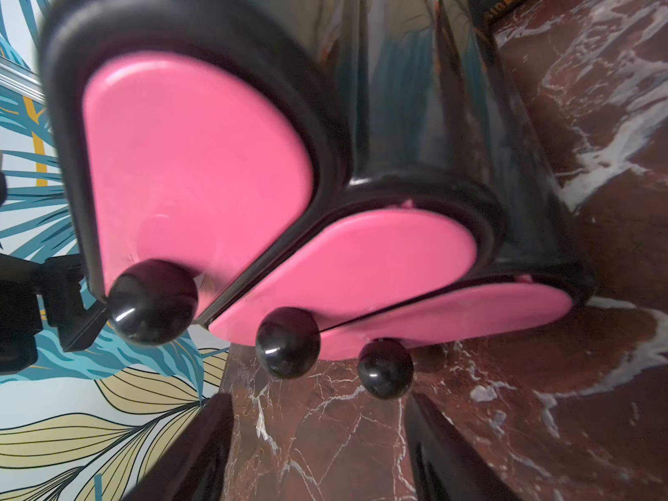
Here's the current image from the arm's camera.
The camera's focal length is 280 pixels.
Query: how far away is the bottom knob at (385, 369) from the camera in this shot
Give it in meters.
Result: 0.150
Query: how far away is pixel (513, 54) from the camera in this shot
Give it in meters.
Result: 0.199
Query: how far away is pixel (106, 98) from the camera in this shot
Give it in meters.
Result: 0.050
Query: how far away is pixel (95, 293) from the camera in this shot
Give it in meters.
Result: 0.121
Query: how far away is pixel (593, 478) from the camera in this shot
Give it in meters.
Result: 0.108
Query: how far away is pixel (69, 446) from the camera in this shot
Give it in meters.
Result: 0.433
